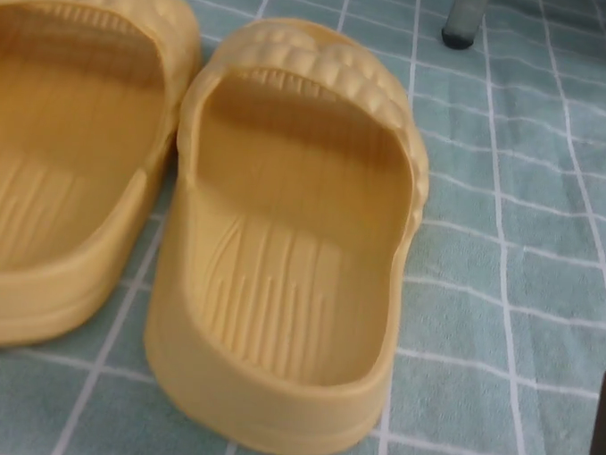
[request] Give me the direct distance from the point at (232, 142) to the point at (53, 327). In cm, please.
[reply] 13.1 cm
[request] Does the point at (138, 66) appear closer to the camera than the point at (364, 268) in this picture? Answer yes or no.
[reply] no
[request] Which one is closer up, the point at (53, 327) or the point at (250, 256)?
[reply] the point at (53, 327)
